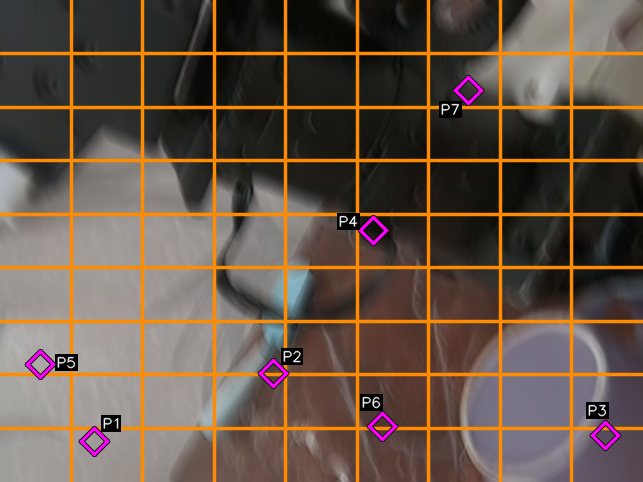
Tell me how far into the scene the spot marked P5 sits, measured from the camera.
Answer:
Roughly 28.2 inches.
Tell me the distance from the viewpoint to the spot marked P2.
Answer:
Roughly 26.3 inches.
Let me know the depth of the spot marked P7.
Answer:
Roughly 8.7 inches.
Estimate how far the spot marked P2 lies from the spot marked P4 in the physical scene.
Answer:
Roughly 18.1 inches.
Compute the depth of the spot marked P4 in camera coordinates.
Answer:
Roughly 9.2 inches.
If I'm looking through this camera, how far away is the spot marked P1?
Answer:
Roughly 29.6 inches.
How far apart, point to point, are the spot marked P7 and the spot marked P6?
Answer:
Roughly 12.6 inches.
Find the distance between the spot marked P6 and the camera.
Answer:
Roughly 19.1 inches.
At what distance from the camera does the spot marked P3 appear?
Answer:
Roughly 9.7 inches.
